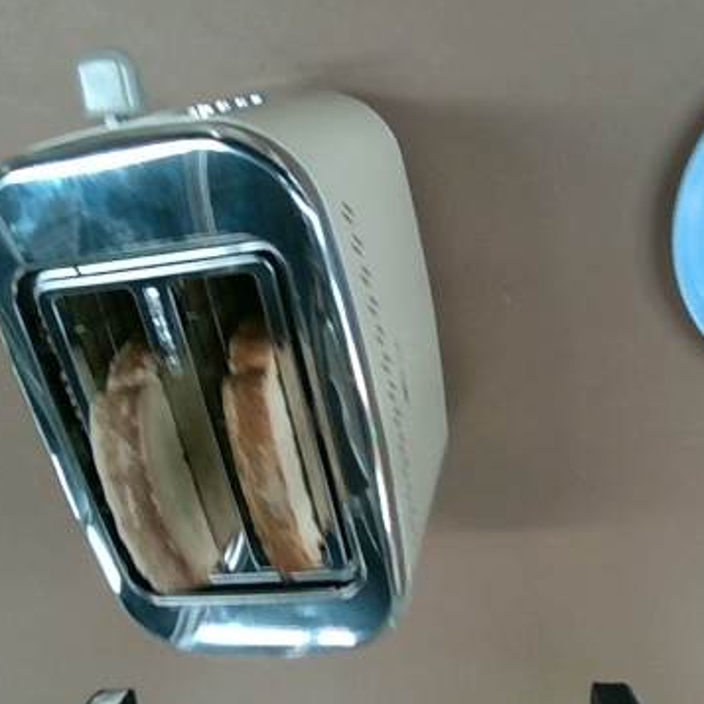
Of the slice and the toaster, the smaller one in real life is the slice.
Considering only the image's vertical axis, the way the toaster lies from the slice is up.
